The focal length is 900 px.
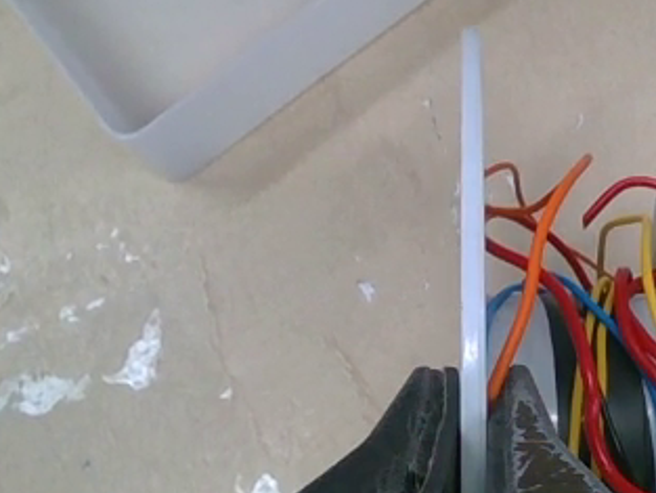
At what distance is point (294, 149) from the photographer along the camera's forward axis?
365mm

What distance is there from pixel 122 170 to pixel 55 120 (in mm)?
34

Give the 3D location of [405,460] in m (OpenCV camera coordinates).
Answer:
(0.009, 0.023, 0.100)

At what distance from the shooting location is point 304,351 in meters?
0.350

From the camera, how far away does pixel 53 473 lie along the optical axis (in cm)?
35.4

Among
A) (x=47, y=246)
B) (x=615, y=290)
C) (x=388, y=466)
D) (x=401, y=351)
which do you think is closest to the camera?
(x=388, y=466)

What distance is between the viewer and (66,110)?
1.245 ft

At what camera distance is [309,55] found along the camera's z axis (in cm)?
34.1

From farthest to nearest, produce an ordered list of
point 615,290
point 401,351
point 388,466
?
1. point 401,351
2. point 615,290
3. point 388,466

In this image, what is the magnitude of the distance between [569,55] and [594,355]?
218mm

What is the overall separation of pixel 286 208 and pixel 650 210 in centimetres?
14.3

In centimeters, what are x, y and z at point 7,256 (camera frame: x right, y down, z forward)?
(-11.7, 0.4, 37.1)

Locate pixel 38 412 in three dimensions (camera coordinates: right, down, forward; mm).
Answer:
(-102, 60, 359)

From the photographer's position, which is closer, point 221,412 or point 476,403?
point 476,403

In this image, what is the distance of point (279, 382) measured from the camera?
349 millimetres

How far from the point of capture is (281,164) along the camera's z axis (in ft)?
1.196

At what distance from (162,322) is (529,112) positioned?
16.3 centimetres

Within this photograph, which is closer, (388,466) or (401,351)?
(388,466)

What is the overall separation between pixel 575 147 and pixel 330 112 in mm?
99

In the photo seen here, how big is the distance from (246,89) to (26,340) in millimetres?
125

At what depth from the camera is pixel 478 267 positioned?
0.398ft

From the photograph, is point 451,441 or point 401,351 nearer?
point 451,441

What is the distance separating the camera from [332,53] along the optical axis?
35.5 cm
